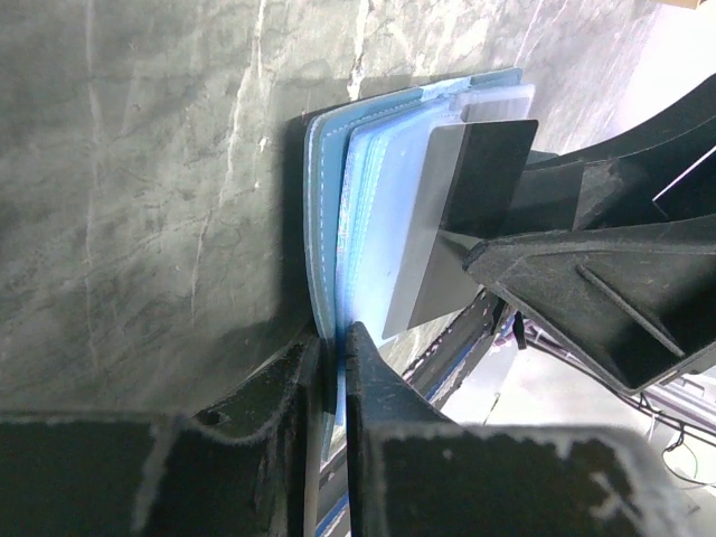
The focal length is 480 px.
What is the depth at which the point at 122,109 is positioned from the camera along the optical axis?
7.5cm

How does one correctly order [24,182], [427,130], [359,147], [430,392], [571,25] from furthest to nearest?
1. [430,392]
2. [571,25]
3. [427,130]
4. [359,147]
5. [24,182]

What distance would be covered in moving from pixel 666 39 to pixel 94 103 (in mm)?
725

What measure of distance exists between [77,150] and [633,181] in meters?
0.191

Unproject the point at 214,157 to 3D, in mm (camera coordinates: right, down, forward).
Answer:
(-28, -22, 94)

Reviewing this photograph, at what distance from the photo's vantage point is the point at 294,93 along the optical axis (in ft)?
0.345

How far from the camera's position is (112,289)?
88 millimetres

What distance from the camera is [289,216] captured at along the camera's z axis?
0.123 metres

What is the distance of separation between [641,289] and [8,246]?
0.172 m

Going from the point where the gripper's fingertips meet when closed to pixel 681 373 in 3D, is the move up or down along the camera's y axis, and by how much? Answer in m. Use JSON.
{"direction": "down", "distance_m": 0.020}

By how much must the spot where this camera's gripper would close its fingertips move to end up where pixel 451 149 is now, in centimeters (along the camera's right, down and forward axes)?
(3.8, -5.9, 1.4)

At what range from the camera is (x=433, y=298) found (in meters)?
0.202

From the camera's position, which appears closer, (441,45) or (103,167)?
(103,167)

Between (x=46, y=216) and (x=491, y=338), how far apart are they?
44.9cm

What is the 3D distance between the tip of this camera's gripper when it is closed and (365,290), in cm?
1.5

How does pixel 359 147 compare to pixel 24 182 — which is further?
pixel 359 147

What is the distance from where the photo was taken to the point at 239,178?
0.337ft

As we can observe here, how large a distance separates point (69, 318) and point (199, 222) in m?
0.030

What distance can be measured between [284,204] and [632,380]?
142 millimetres

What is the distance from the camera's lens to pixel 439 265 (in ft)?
0.633

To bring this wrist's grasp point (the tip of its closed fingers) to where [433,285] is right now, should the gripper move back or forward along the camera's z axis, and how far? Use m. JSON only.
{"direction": "forward", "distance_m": 0.048}

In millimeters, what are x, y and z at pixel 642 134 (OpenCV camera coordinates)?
(112, -53, 190)

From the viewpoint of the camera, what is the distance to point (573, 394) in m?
1.055

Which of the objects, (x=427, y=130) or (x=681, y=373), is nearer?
(x=427, y=130)

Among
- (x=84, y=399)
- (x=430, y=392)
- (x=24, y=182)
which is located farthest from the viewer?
(x=430, y=392)

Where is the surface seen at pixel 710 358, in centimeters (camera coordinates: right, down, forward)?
(12.7, 3.2, 17.2)

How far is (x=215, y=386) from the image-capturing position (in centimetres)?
12.8
